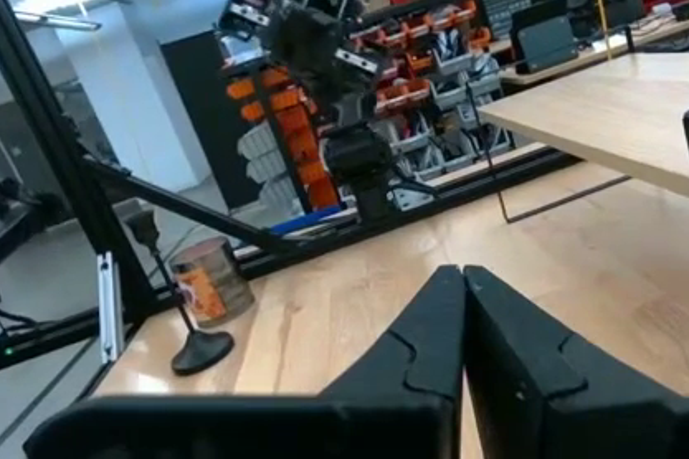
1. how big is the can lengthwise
approx. 101 millimeters
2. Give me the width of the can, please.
approx. 66 millimeters
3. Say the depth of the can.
approx. 646 millimeters
